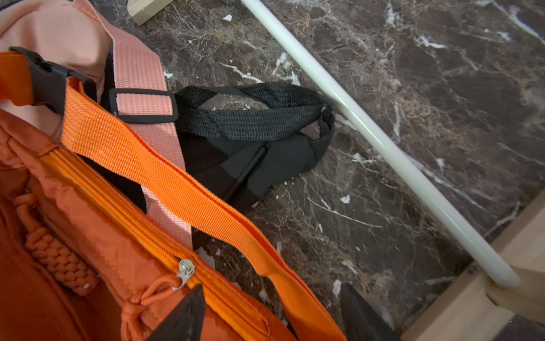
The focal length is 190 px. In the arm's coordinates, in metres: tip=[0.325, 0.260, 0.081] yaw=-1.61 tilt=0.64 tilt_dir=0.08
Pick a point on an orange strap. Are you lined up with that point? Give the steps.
Orange strap: at (97, 136)
Spot straight below the gripper: (282, 259)
Error right in the picture ≈ -0.136 m
Error up in the picture ≈ 0.080 m
Picture right, in the arm's axes = (cos(yaw), sin(yaw)) = (cos(-1.61), sin(-1.61)) = (-0.039, -0.999)
Picture up, in the arm's axes = (-sin(yaw), cos(yaw)) = (0.999, -0.039)
Move = error right × picture right + error up × picture up = -0.136 × (-0.039, -0.999) + 0.080 × (0.999, -0.039) = (0.085, 0.133) m
New position = tip + move = (0.325, 0.260) + (0.085, 0.133) = (0.410, 0.393) m
Distance to move = √(0.085² + 0.133²) = 0.158 m
Lined up (within 0.02 m)? 0.158 ≥ 0.02, so no
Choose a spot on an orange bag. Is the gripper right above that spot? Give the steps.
Orange bag: at (93, 265)
Spot straight below the gripper: (282, 259)
Error right in the picture ≈ -0.143 m
Error up in the picture ≈ -0.009 m
Picture right, in the arm's axes = (cos(yaw), sin(yaw)) = (cos(-1.61), sin(-1.61)) = (-0.039, -0.999)
Picture up, in the arm's axes = (-sin(yaw), cos(yaw)) = (0.999, -0.039)
Move = error right × picture right + error up × picture up = -0.143 × (-0.039, -0.999) + (-0.009) × (0.999, -0.039) = (-0.003, 0.143) m
New position = tip + move = (0.325, 0.260) + (-0.003, 0.143) = (0.322, 0.403) m
Distance to move = √((-0.003)² + 0.143²) = 0.143 m
Lined up (within 0.02 m)? 0.143 ≥ 0.02, so no
